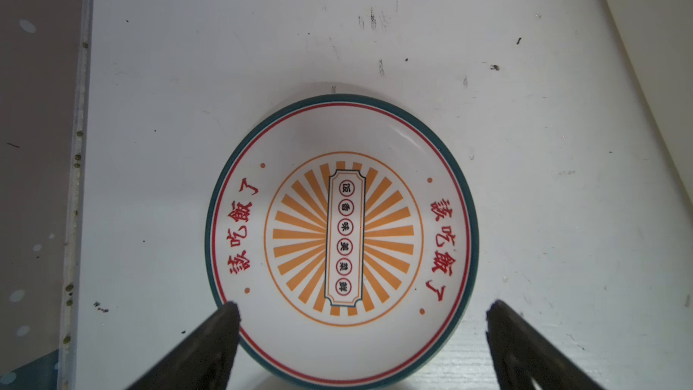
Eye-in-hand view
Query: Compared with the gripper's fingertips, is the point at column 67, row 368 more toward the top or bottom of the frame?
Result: Bottom
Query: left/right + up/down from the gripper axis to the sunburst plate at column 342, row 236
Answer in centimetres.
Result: 1.2 cm to the left, 3.6 cm down
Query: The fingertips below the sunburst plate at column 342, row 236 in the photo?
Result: Yes
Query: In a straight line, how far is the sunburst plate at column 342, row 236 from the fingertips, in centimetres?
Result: Roughly 9.1 cm
